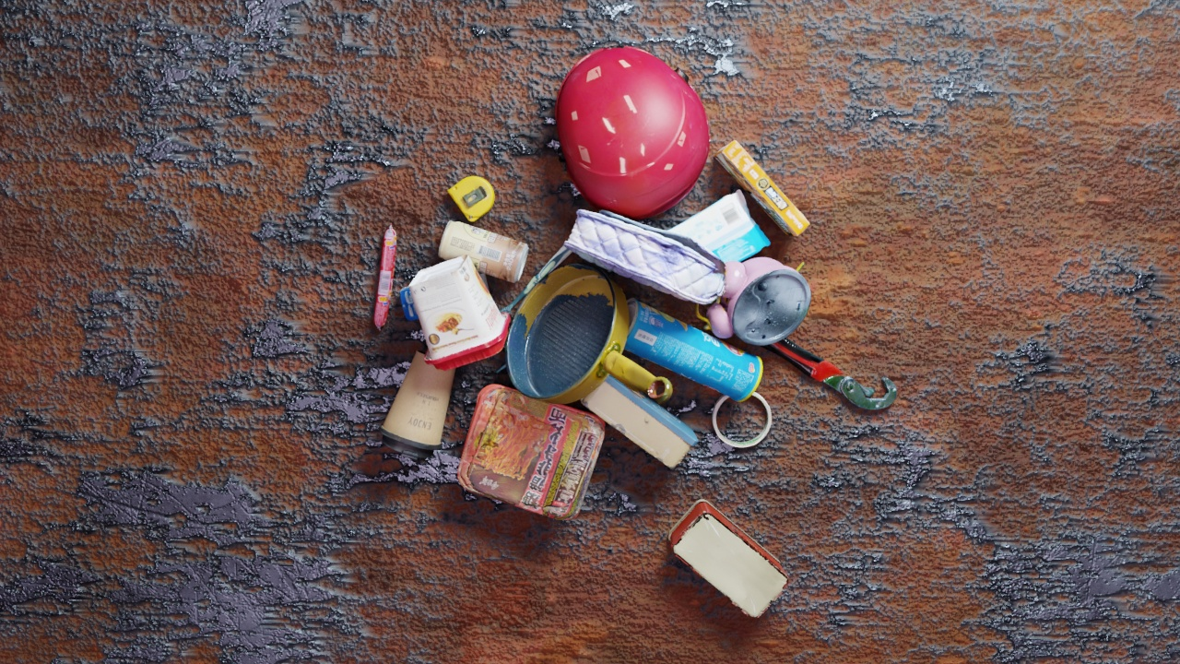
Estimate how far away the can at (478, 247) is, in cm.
118.4
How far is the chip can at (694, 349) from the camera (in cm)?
116.6
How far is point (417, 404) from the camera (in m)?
1.16
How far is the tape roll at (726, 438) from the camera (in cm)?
123.4
